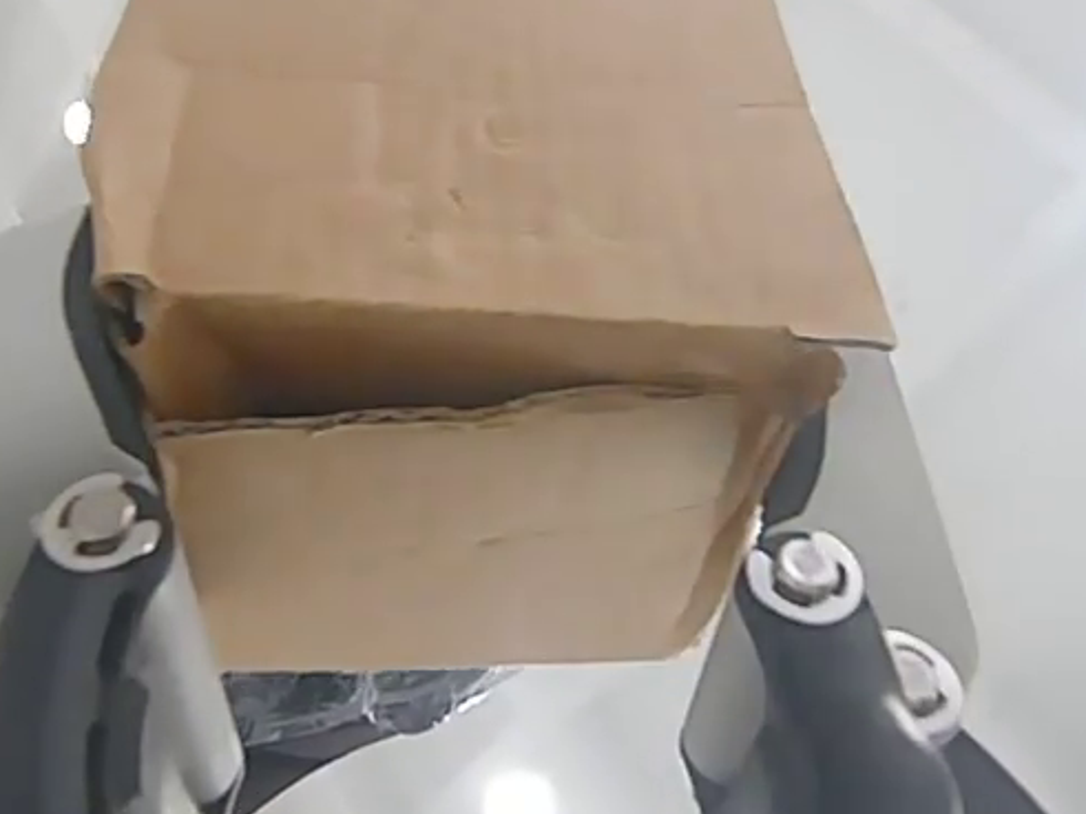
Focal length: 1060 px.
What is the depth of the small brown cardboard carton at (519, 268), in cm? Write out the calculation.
Physical span ~ 7.3 cm
Endpoints: (103, 284), (865, 255)
Span in pixels = sqrt((865 - 103)**2 + (284 - 255)**2) = 763 px
Depth = focal length * physical span / span in pixels = 1060 * 7.3 / 763 = 10.1 cm
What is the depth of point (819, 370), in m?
0.099
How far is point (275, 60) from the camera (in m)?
0.116
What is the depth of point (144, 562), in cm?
8.3
